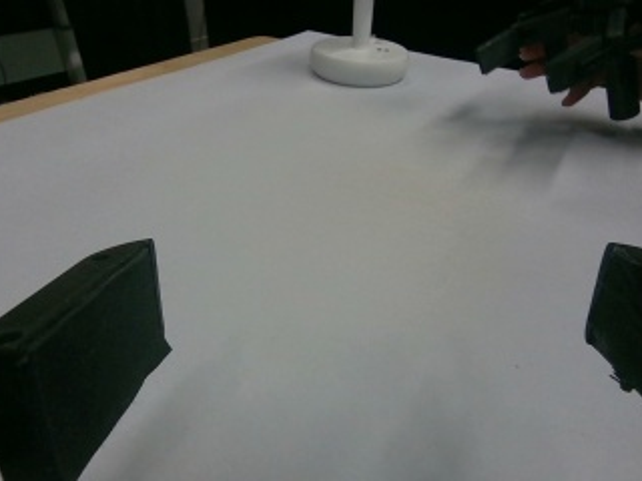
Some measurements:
Which sits closer to the camera, the spot at <512, 309> or the spot at <127, 105>, in this frame? Reply in plain English.
Answer:
Should be the spot at <512, 309>.
The spot at <269, 117> is further than the spot at <546, 255> by how much in centimetres? Reply in plain English.
Answer:
I'd say 15.6 cm.
Out of the spot at <622, 35> and the spot at <193, 319>, which is closer in? Reply in plain English.
Answer:
Closer: the spot at <193, 319>
What is the distance between the camera and the spot at <582, 25> in centimetres? Reply in plain English.
Answer:
Roughly 34.1 cm from the viewpoint.
How far would I have to move to get from the spot at <512, 309> to the spot at <127, 105> in a straight line in centimetres? Reply in plain English.
Answer:
It's about 38.9 cm.
